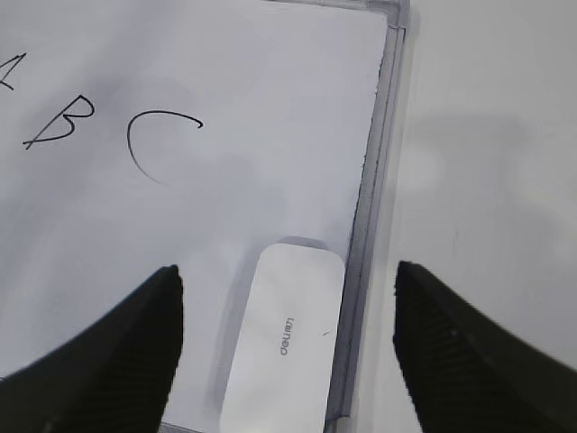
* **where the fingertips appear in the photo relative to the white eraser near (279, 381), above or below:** above
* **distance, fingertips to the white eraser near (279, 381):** 166 mm
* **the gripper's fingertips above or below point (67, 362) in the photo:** above
